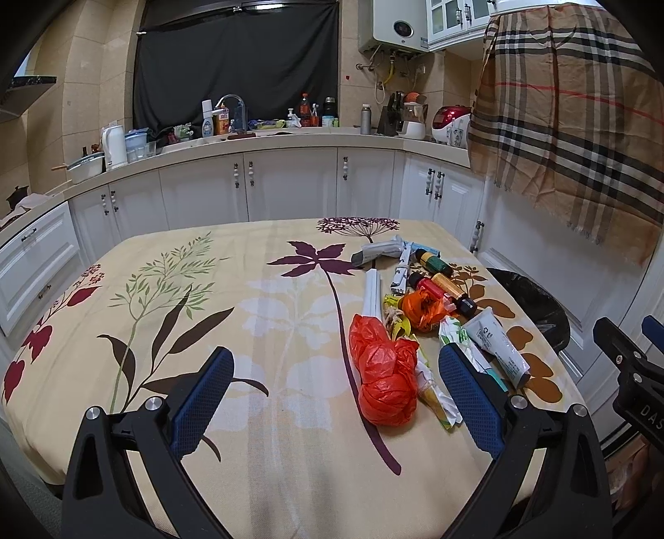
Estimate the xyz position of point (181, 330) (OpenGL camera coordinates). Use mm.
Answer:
(-171, -58, -241)

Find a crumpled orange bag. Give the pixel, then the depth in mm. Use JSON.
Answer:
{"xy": [383, 379], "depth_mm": 162}

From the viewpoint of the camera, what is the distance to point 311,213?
123.6 centimetres

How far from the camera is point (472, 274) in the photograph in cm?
34.8

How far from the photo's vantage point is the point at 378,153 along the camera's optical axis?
1133 millimetres

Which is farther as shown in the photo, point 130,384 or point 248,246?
point 248,246

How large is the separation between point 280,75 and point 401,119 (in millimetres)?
856

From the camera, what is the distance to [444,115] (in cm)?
100.0

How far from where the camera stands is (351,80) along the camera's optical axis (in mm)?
1327

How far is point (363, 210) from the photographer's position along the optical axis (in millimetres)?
1292

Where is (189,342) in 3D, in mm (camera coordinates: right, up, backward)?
(-153, -67, -229)

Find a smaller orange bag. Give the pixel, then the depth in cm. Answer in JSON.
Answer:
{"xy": [425, 309], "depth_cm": 24.5}

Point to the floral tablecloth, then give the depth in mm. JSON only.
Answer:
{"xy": [248, 331], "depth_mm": 249}

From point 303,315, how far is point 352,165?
3.451 ft

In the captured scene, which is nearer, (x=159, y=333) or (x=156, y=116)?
(x=159, y=333)

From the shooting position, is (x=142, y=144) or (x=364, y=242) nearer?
(x=364, y=242)

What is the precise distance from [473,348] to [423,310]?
0.067 meters

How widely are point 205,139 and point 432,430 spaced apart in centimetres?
178.4

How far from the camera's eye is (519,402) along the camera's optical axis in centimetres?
6.1

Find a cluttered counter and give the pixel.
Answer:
[248, 132]

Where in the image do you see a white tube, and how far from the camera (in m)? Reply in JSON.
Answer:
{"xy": [496, 346], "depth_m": 0.201}

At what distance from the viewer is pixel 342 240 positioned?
1.447 feet
